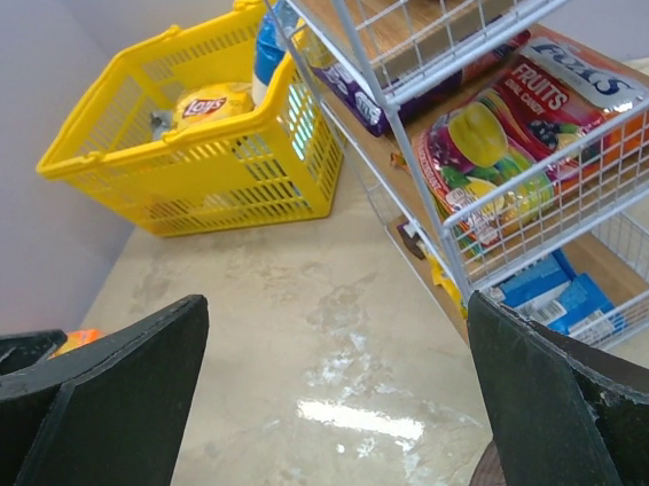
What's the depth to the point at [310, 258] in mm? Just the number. 691
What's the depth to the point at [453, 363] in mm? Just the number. 506
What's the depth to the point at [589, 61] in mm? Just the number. 301
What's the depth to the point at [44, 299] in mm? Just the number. 823
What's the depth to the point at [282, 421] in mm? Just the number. 559
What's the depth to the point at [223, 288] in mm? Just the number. 737
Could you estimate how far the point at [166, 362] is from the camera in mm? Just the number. 115
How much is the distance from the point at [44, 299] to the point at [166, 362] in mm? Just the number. 851
